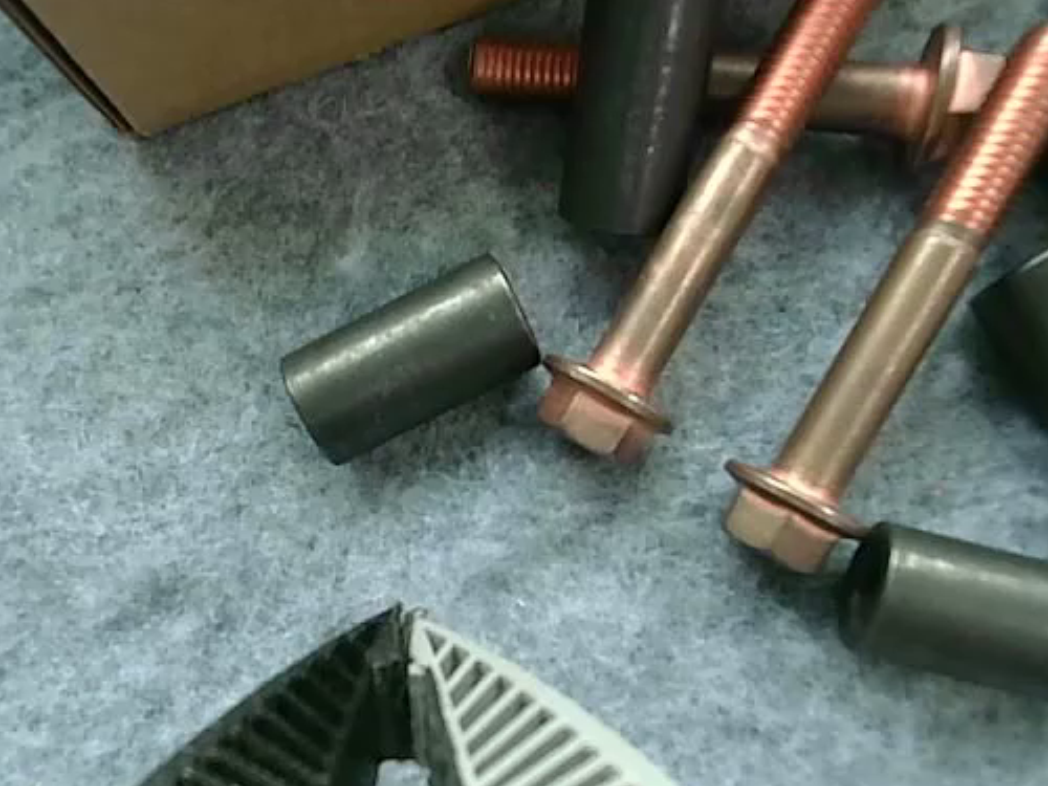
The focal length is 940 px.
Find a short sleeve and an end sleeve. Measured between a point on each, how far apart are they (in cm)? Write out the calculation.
Short sleeve: pixel (409, 355), depth: about 13.0 cm
End sleeve: pixel (1000, 613), depth: about 11.7 cm
Offset in the image plane: about 8.1 cm
Depth offset = 13.0 - 11.7 = 1.3 cm
Straight-line distance = sqrt(offset in the image plane^2 + depth offset^2) = sqrt(8.1^2 + 1.3^2) = 8.2 cm
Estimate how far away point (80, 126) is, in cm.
15.9
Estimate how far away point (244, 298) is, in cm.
15.1
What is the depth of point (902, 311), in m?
0.12
